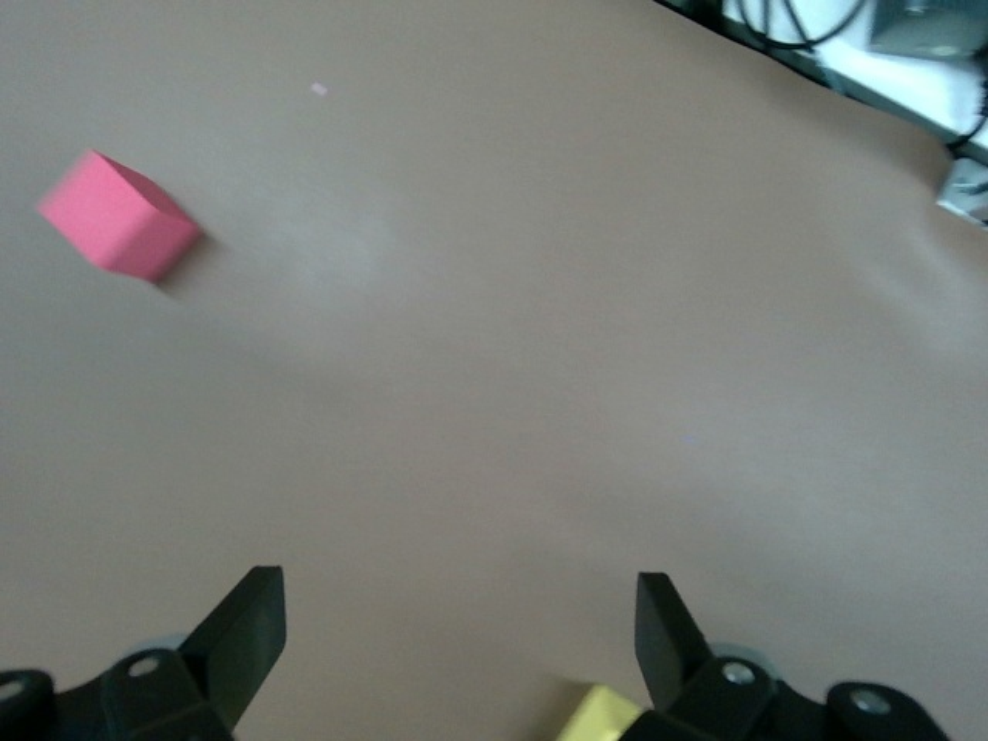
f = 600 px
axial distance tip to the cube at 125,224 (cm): 27.0
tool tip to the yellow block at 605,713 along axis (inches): 10.8
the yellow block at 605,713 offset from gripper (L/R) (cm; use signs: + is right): 9.2
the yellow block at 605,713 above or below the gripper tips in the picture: below
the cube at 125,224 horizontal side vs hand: left
